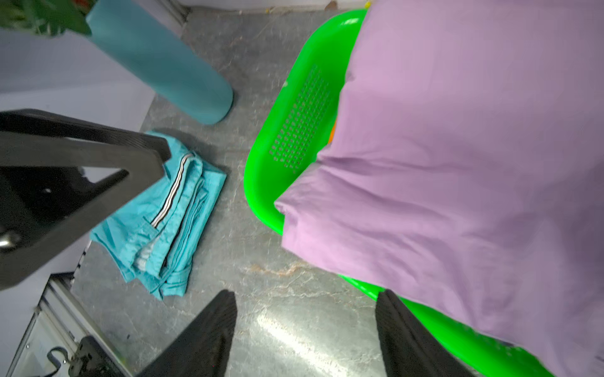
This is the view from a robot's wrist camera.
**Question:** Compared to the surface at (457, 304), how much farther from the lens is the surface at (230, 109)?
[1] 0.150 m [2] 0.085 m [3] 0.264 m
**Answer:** [3]

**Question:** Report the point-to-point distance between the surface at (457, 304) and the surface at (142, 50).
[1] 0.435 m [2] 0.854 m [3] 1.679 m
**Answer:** [1]

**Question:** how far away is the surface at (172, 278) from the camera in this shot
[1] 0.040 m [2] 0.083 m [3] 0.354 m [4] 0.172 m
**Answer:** [3]

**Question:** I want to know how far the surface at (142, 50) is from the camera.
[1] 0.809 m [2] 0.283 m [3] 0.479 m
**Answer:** [2]

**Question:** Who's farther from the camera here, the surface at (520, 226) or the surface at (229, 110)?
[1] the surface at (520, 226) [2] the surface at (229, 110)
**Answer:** [2]

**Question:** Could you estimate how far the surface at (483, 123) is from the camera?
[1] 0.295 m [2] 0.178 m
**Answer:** [2]

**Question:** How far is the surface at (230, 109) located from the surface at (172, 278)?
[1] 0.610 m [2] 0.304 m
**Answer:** [2]

